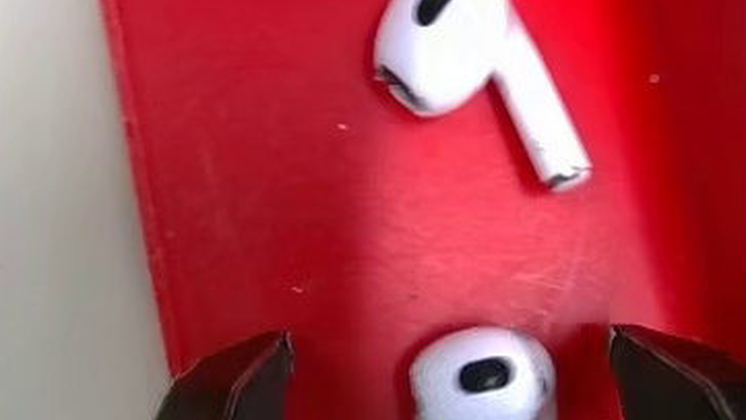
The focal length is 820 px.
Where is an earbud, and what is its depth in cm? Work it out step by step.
Pixel: (455, 34)
Edges: (425, 115), (538, 55)
Apparent size = sqrt((538 - 425)^2 + (115 - 55)^2) = 128 px
Actual size ≈ 1.7 cm
Depth = focal length * actual size / apparent size = 820 * 1.7 / 128 = 10.9 cm
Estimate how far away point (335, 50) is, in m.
0.111
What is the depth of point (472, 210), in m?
0.112
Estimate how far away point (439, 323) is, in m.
0.110
